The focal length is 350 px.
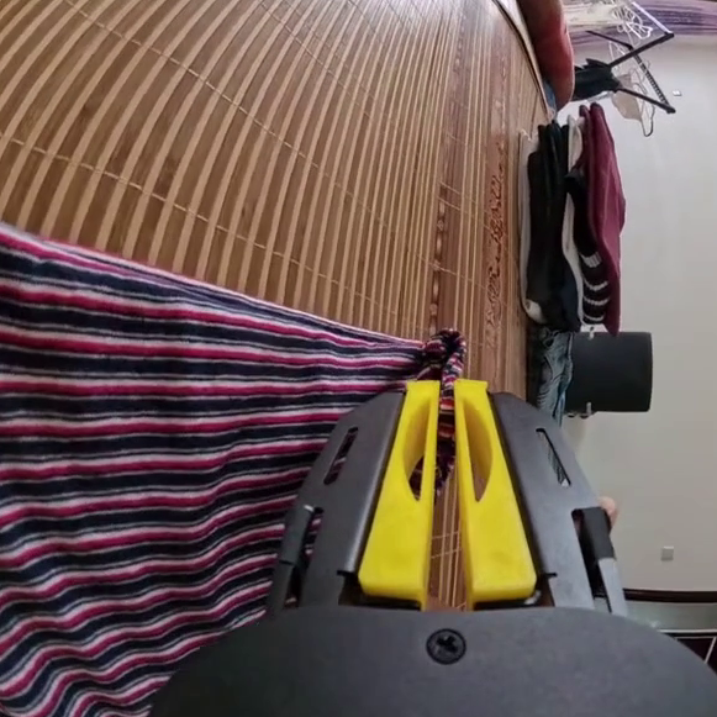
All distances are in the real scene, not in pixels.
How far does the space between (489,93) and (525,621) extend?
63.5 centimetres

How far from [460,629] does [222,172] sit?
20.0cm

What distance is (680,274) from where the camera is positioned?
7.068 ft

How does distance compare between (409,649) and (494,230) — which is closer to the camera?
(409,649)

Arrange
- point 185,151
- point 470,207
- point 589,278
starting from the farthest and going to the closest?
point 589,278
point 470,207
point 185,151

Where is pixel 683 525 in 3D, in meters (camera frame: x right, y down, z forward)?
(2.716, 1.444, 1.870)

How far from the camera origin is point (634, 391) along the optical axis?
1.850m

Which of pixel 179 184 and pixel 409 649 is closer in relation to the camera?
pixel 409 649

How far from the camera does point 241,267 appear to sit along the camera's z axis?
0.177 meters

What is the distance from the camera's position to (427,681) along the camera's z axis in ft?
0.123

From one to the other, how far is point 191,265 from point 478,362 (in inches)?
12.85

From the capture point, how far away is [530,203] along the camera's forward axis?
0.540m

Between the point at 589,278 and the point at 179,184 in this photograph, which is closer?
the point at 179,184

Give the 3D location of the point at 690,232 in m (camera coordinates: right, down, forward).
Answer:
(2.906, -1.256, 2.077)

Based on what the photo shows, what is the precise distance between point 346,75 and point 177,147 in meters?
0.157

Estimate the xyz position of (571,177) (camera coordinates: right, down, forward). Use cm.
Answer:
(34.0, -31.9, 47.0)

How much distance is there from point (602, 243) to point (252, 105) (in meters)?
0.499

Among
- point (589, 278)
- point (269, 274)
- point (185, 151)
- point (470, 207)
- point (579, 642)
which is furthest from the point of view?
point (589, 278)

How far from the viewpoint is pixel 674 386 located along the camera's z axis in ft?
7.012

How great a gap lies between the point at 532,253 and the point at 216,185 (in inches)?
21.21

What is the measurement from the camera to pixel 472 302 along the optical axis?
1.269 ft

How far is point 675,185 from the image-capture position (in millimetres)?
2153

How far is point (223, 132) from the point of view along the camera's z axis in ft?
0.518
